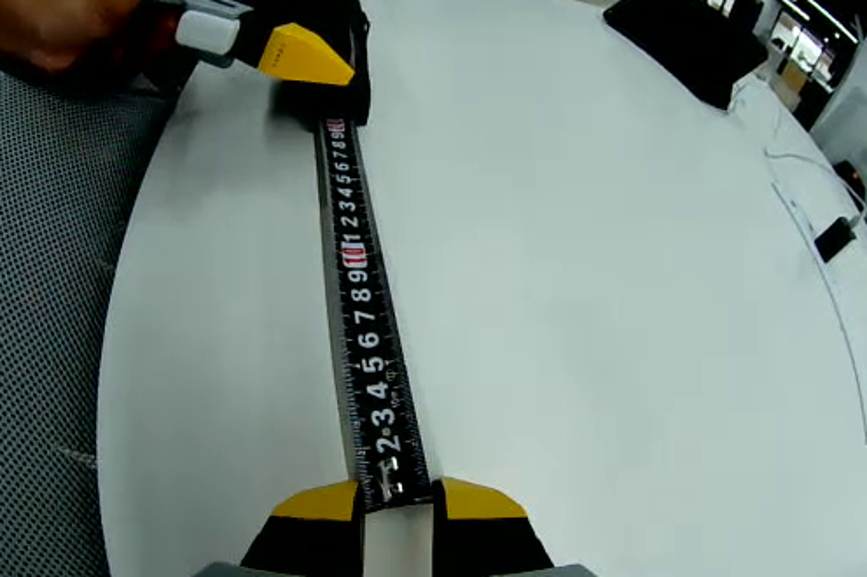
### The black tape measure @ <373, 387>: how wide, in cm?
2.5 cm

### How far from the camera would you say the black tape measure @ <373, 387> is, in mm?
125 mm

